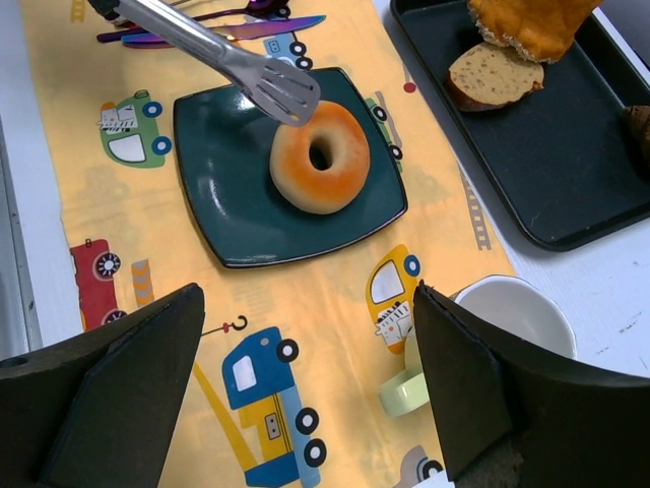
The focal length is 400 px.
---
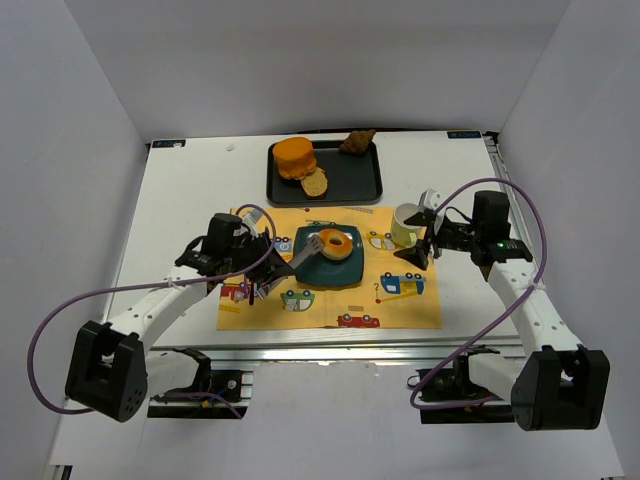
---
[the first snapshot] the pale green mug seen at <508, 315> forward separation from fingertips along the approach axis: 5 centimeters
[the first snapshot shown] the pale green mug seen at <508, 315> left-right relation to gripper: right
